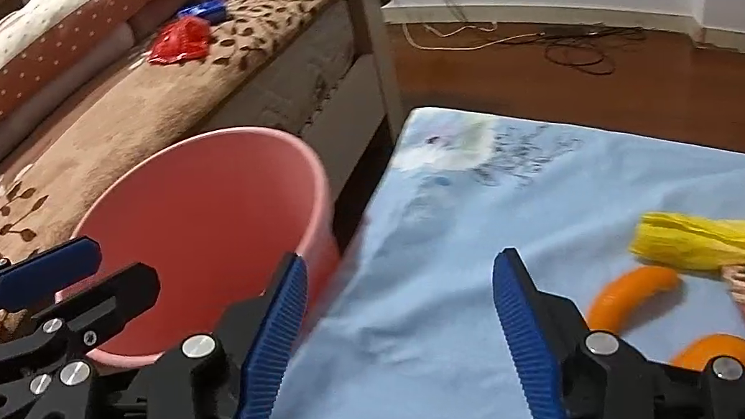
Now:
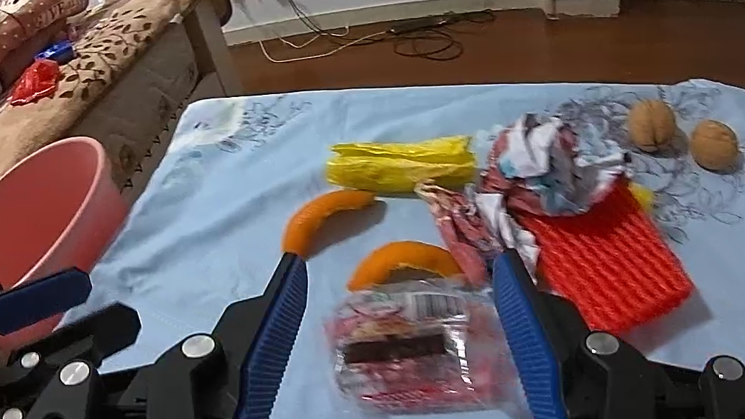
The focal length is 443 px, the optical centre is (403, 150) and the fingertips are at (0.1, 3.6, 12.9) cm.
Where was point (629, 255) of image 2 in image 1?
out of view
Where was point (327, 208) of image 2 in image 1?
[647, 287]
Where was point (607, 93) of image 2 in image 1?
out of view
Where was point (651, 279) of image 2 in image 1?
out of view
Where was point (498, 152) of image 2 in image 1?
out of view
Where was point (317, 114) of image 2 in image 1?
[591, 157]
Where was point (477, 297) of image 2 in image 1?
out of view
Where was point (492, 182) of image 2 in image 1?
out of view
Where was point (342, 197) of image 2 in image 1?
[656, 275]
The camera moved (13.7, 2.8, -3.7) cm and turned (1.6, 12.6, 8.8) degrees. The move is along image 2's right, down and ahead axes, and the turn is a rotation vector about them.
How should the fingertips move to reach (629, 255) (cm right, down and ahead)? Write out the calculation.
Match in image 1: out of view, so can't triangulate
Estimated depth ≈ 18.5 cm
Right of the camera ≈ 10.6 cm
Down from the camera ≈ 5.0 cm
Offset = (right, down, depth) - fingertips = (10.6, 5.0, 18.5) - (0.1, 3.6, 12.9) = (10.5, 1.4, 5.6) cm
Between the fingers? no
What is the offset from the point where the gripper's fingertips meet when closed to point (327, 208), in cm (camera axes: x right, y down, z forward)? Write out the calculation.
Match in image 1: (647, 287)
Lens distortion: too large to triangulate
Estimated depth ≈ 26.1 cm
Right of the camera = (x - centre x) * depth / focal length = (327 - 403) * 26.1 / 443 = -4.5 cm
Down from the camera = (y - centre y) * depth / focal length = (208 - 150) * 26.1 / 443 = 3.4 cm
Offset = (right, down, depth) - fingertips = (-4.5, 3.4, 26.1) - (0.1, 3.6, 12.9) = (-4.6, -0.2, 13.2) cm
Between the fingers? no
